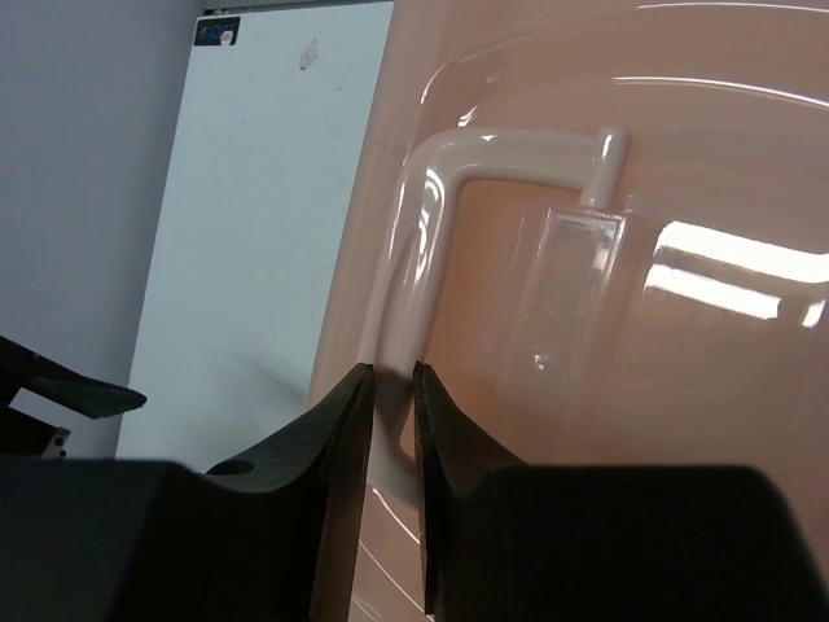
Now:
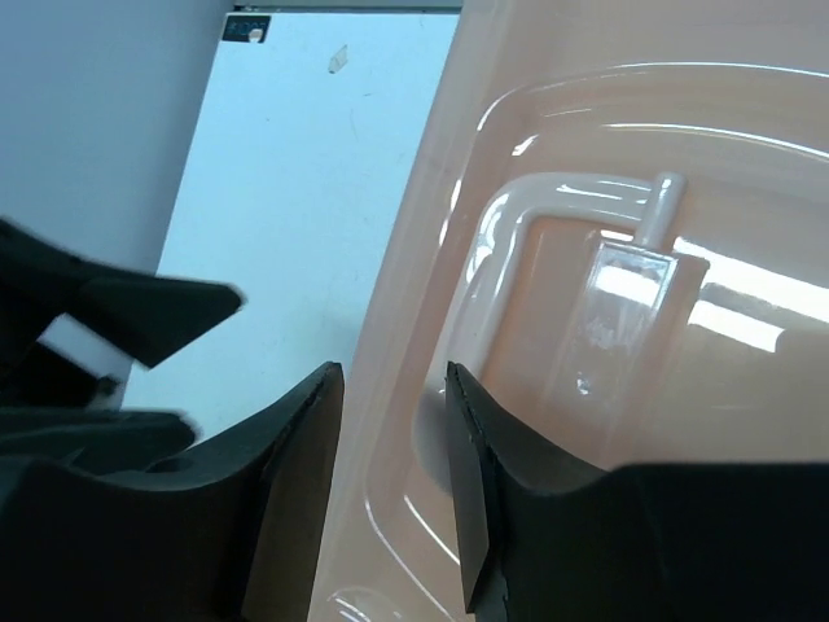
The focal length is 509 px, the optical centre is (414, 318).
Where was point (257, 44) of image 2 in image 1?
[228, 47]
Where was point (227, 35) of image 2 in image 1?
[199, 40]
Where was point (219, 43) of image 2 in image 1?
[192, 48]
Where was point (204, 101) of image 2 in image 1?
[181, 108]
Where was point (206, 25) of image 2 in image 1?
[182, 28]
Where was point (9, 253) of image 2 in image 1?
moved
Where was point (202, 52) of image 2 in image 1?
[178, 56]
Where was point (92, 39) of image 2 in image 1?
[62, 51]
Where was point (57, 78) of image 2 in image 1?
[30, 93]
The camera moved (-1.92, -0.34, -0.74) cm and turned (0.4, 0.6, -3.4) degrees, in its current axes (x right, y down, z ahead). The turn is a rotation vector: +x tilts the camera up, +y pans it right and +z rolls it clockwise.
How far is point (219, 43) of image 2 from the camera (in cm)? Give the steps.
Match in image 1: (192, 48)
Lens distortion: small
Corrected for the turn = (192, 48) rotated by (-0.4, -0.6, 3.4) degrees = (203, 39)
Disparity in x = 203 - 219 = -16 px
Pixels from centre = 203 - 414 = -211 px
Depth = (focal length * move right - pixels from centre * move ahead) / disparity = (509 * (-1.92) - (-211) * (-0.74)) / (-16) = (-977.28 - 156.14) / (-16) = -1133.42 / (-16) = 70.8 cm
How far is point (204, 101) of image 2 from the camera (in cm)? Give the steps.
Match in image 1: (181, 108)
Lens distortion: small
Corrected for the turn = (181, 108) rotated by (-0.4, -0.6, 3.4) degrees = (188, 98)
Disparity in x = 188 - 204 = -16 px
Pixels from centre = 188 - 414 = -226 px
Depth = (focal length * move right - pixels from centre * move ahead) / disparity = (509 * (-1.92) - (-226) * (-0.74)) / (-16) = (-977.28 - 167.24) / (-16) = -1144.52 / (-16) = 71.5 cm
